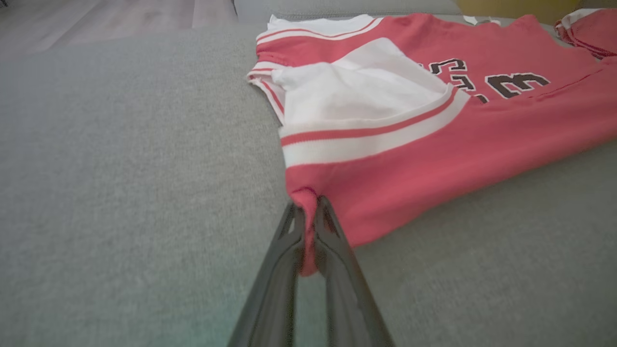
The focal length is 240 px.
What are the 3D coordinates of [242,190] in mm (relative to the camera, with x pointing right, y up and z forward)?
(-38, -4, 136)

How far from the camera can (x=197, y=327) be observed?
0.099 meters

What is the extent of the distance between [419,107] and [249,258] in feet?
0.440

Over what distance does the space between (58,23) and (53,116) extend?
2085mm

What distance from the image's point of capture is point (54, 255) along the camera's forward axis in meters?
0.110

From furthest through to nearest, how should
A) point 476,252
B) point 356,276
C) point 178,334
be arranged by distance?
point 476,252
point 178,334
point 356,276

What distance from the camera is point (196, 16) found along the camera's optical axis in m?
1.454

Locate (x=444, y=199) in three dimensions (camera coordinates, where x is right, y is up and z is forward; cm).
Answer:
(7.7, -0.9, 13.1)

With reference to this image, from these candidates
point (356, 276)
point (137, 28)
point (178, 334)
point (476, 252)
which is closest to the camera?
point (356, 276)

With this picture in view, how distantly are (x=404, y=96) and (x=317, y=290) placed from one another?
13.2 centimetres

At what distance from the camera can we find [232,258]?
0.115 metres

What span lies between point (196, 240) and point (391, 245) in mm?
102

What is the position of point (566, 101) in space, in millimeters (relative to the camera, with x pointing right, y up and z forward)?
(209, 67, 179)

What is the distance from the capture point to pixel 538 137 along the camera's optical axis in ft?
0.530

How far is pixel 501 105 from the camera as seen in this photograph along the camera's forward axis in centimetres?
17.9

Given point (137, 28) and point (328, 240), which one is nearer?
point (328, 240)

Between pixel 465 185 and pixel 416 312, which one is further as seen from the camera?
pixel 465 185

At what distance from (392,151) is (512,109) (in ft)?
0.401

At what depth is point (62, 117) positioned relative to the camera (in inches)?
6.75

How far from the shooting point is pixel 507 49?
26.1 cm

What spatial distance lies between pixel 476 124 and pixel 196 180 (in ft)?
0.602

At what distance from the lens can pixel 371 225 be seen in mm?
121

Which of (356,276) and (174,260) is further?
(174,260)
